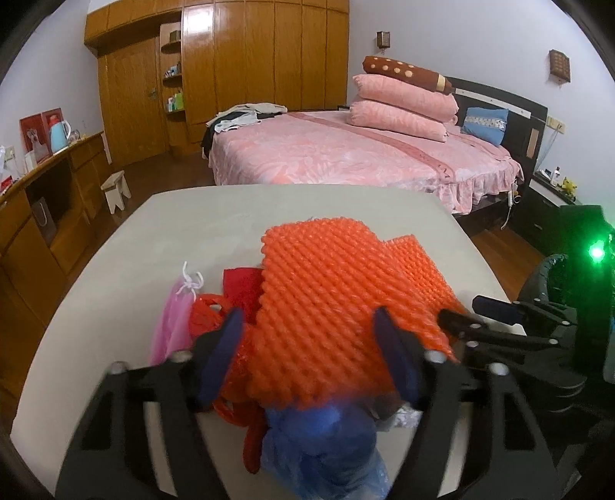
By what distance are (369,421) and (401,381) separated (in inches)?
1.49

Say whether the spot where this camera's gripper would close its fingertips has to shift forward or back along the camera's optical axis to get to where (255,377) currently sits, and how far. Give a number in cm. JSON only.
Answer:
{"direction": "back", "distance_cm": 3.4}

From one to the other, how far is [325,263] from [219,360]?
9.6cm

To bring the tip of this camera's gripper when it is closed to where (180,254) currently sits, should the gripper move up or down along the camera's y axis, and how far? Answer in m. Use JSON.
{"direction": "up", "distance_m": 0.032}

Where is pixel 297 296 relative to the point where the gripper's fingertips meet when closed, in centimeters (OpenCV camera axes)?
(-0.7, -0.9, 0.4)

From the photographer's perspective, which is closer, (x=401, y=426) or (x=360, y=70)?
(x=401, y=426)

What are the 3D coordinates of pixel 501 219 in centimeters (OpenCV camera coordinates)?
(135.8, -23.9, 125.4)

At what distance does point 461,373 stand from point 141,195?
7.614ft

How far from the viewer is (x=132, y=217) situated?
34.6cm

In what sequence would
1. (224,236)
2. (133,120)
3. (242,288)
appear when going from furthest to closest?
(133,120)
(224,236)
(242,288)

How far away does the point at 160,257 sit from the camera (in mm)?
260

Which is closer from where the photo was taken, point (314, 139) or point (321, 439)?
point (321, 439)

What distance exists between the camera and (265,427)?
0.371 feet

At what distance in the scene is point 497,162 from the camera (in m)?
1.058

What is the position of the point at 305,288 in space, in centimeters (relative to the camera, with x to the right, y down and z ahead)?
(-0.2, 2.1, 14.0)

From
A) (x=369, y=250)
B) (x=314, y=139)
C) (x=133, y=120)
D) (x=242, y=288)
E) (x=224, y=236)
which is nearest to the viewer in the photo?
(x=369, y=250)

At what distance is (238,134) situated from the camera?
3.393ft

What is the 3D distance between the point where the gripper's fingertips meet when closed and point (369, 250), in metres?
0.066

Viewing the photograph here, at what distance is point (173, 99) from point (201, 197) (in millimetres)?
2962

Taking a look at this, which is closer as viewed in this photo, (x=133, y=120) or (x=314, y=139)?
(x=314, y=139)

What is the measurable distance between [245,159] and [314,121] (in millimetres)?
814

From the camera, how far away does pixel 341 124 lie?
1289mm

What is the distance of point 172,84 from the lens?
2064 millimetres

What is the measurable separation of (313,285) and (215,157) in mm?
1446

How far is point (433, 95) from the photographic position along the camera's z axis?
0.971m

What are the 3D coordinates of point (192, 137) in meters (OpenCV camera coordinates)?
(-1.482, -1.469, 2.484)

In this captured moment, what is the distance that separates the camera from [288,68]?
245.9 centimetres
